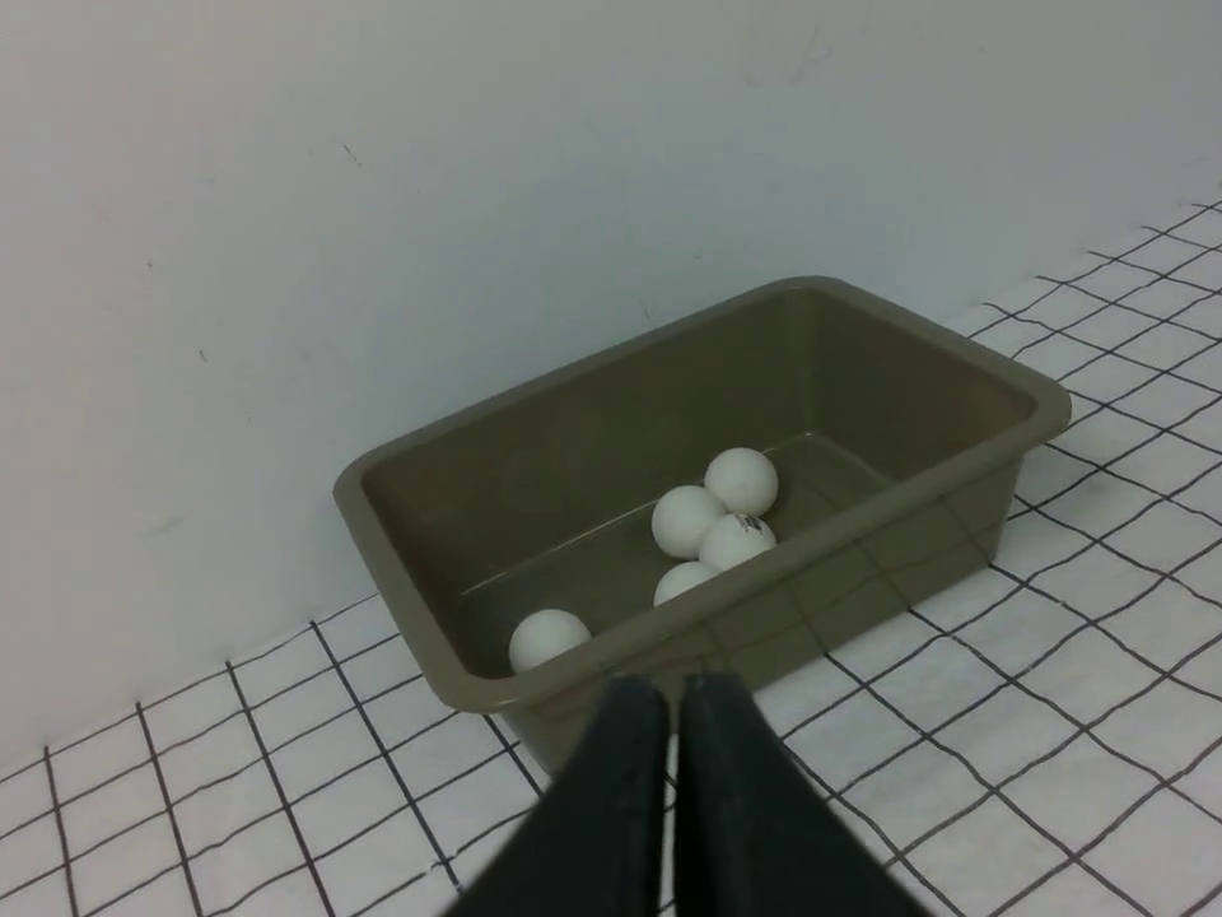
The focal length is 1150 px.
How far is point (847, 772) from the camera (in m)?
0.472
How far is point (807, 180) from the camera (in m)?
0.676
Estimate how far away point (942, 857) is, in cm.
42.9
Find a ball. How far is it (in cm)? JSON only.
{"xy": [740, 479], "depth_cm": 59.6}
